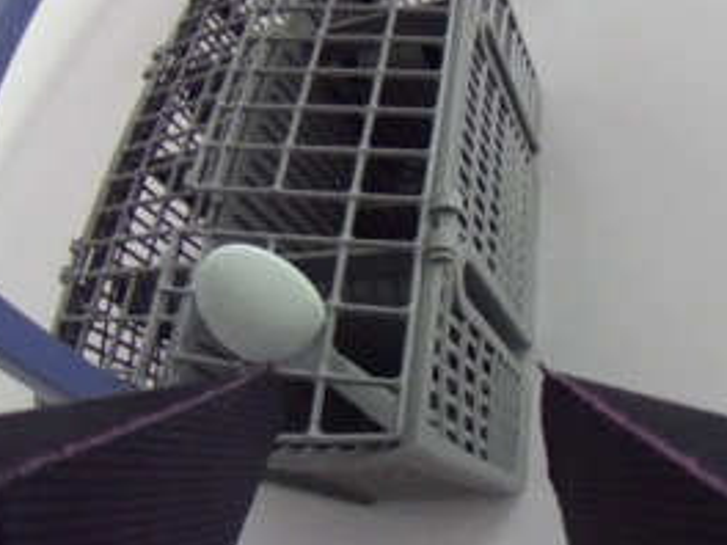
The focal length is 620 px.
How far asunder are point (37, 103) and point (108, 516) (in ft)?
2.26

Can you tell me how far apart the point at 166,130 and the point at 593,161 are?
0.19 metres

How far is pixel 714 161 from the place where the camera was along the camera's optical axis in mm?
246

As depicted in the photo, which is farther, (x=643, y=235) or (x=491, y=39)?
(x=643, y=235)

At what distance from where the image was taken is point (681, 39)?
28.1 centimetres

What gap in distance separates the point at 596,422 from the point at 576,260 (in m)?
0.20

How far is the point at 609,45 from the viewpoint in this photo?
30.0 cm

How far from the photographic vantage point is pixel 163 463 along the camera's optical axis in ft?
0.22

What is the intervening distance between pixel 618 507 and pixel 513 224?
0.18 metres

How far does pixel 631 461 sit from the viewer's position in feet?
0.20

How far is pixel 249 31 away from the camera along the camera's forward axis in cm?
19.5

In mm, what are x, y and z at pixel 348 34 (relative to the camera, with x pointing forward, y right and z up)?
(206, -7, 82)

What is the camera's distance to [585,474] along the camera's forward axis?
0.248 ft

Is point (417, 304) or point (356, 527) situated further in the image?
point (356, 527)

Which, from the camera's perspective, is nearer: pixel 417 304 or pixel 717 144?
pixel 417 304

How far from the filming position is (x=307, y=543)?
10.23 inches

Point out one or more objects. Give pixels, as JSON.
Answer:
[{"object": "basket", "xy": [326, 158]}]

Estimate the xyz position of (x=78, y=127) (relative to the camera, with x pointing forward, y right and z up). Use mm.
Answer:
(534, -271, 129)
